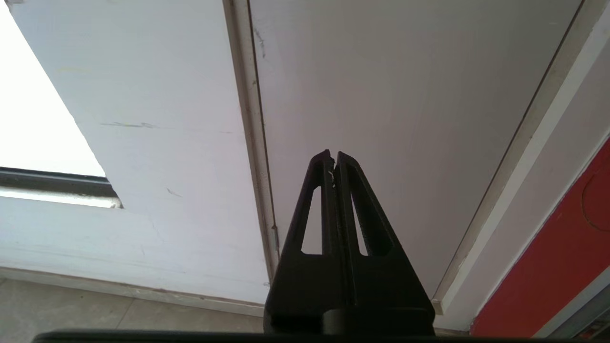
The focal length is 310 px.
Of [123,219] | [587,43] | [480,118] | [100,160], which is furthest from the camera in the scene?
[123,219]

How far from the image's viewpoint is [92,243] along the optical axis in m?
1.015

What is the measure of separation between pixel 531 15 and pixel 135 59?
0.672 metres

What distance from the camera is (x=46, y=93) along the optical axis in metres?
0.737

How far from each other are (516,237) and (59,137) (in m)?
1.174

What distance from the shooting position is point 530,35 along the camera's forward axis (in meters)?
0.484

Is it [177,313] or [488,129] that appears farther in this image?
[177,313]

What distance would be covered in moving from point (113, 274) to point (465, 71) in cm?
127.8

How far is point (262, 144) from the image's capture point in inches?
27.50

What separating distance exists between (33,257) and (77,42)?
1.001 meters

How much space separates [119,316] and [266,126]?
99.7 centimetres

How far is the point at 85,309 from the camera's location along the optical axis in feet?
3.806

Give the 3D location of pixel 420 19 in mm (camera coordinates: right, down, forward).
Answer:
(185, -249, 495)

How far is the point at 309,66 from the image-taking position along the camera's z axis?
57.2cm

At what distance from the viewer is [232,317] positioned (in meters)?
1.134

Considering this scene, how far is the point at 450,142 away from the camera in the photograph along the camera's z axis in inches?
24.47

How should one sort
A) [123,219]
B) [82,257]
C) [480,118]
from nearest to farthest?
[480,118] → [123,219] → [82,257]

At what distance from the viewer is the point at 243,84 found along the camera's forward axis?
602 mm

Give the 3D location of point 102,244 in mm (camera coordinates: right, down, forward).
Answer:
(-665, 230, 1009)

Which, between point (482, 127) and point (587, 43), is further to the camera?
point (482, 127)

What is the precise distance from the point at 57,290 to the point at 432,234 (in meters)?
1.403

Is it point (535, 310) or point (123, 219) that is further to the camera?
point (123, 219)

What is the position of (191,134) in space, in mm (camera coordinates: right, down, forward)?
(-245, -86, 666)
